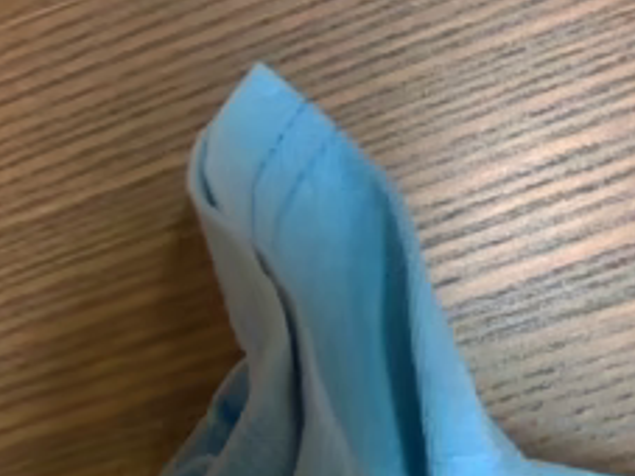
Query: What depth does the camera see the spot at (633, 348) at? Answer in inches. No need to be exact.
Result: 7 in.
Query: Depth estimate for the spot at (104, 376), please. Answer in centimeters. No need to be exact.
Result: 18 cm.
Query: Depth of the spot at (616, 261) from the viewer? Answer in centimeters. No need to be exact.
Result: 18 cm.
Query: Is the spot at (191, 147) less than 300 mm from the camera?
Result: Yes.
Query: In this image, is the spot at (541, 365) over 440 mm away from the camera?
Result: No.
